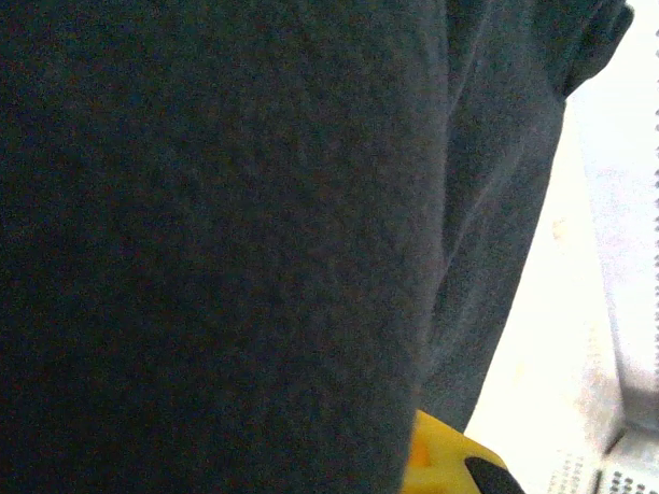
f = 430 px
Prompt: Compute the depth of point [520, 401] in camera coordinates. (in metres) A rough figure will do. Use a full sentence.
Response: Point [520, 401] has a depth from the camera of 0.29 metres.

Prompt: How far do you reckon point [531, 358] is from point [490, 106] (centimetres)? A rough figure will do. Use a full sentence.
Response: The distance of point [531, 358] from point [490, 106] is about 21 centimetres.

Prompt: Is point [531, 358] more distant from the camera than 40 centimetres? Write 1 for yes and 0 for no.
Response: 0

